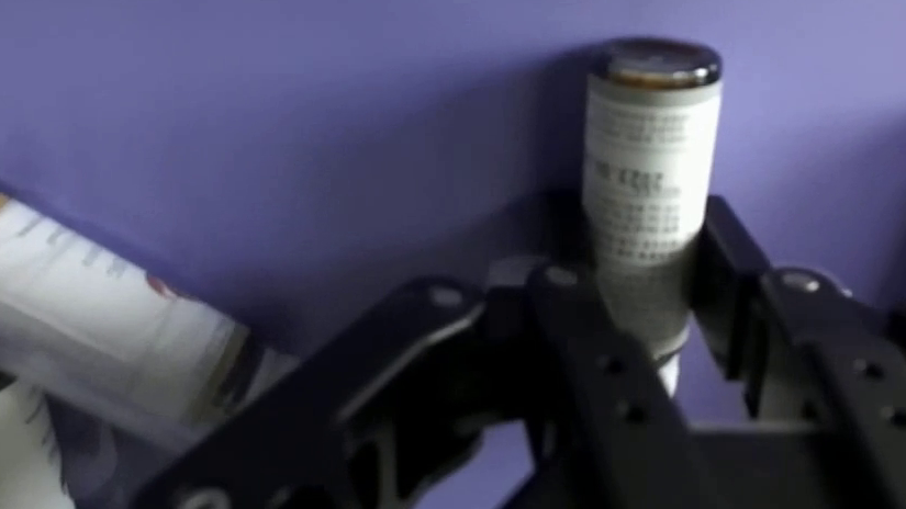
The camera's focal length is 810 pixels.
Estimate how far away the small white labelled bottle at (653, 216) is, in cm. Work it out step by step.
True size ≈ 2.3 cm
Opposite edges: (583, 209), (702, 221)
Apparent size = √((702 − 583)² + (221 − 209)²) = 120 px
Distance from the camera = focal length × true size / apparent size = 810 × 2.3 / 120 = 15.5 cm
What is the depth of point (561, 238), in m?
0.146
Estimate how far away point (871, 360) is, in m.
0.100
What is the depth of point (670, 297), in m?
0.157
